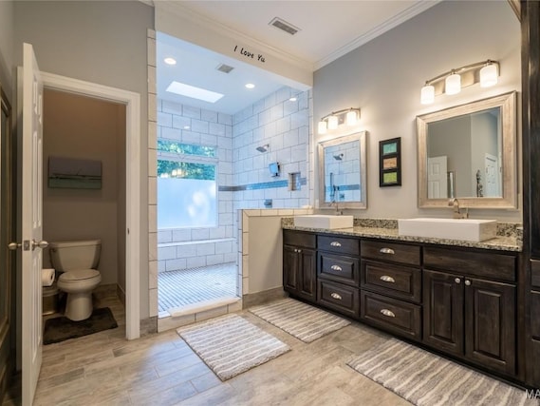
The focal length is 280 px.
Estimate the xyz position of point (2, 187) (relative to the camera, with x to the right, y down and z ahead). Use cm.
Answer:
(-166, -9, 184)

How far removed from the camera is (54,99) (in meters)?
3.32

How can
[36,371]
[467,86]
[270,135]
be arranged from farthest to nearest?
[270,135] > [467,86] > [36,371]

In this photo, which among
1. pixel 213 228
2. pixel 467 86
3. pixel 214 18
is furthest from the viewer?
pixel 213 228

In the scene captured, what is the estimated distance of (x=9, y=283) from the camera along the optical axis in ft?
6.34

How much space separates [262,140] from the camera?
15.8ft

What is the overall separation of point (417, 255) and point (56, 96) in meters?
4.08

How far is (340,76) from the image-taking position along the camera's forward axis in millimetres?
3333

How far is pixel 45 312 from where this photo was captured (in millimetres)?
2993

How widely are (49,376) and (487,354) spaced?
9.27ft

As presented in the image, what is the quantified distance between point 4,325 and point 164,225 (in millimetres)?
3443

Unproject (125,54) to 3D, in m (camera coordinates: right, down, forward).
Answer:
(-1.20, -1.24, 2.42)

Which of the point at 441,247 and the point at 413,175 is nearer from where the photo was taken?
the point at 441,247

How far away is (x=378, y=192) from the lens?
9.66 feet

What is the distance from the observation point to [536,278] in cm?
152

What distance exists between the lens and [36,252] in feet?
5.87

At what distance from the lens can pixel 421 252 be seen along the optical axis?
2056 mm

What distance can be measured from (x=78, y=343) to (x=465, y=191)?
3406 mm

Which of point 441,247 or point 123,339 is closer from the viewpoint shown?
point 441,247

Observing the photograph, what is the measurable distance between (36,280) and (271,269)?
2103 millimetres

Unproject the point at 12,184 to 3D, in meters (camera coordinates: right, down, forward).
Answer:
(-1.77, -0.12, 2.03)

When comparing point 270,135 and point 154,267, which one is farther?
point 270,135

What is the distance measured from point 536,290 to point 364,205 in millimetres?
1664
